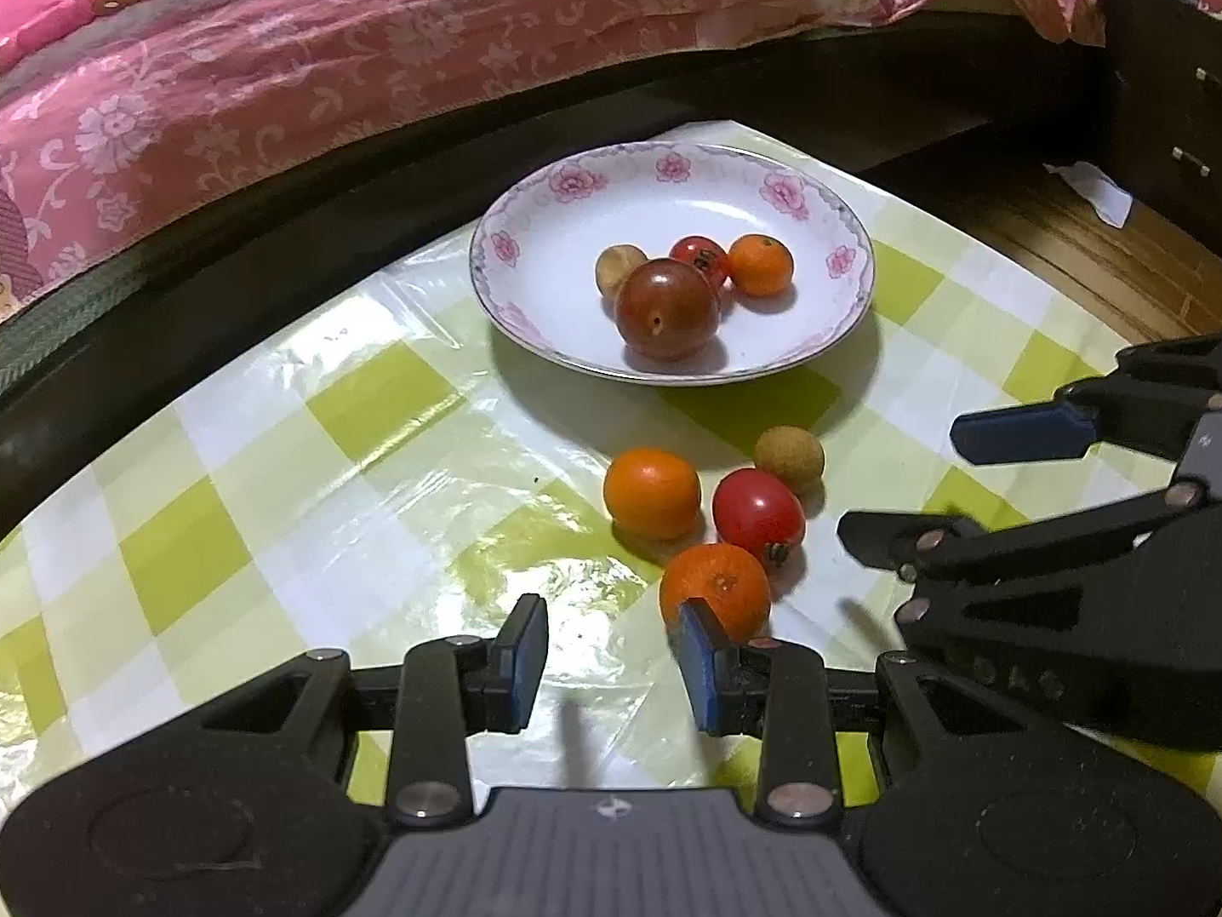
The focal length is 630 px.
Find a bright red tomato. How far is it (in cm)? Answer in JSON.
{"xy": [756, 512], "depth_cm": 19.6}
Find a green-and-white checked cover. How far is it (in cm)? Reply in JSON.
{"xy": [377, 477], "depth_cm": 23.8}
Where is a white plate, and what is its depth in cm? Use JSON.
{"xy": [538, 243], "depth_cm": 29.9}
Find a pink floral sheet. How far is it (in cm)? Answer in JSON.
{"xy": [235, 27], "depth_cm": 21.1}
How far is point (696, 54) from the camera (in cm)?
36.9
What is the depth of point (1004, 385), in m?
0.25
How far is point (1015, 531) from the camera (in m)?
0.11
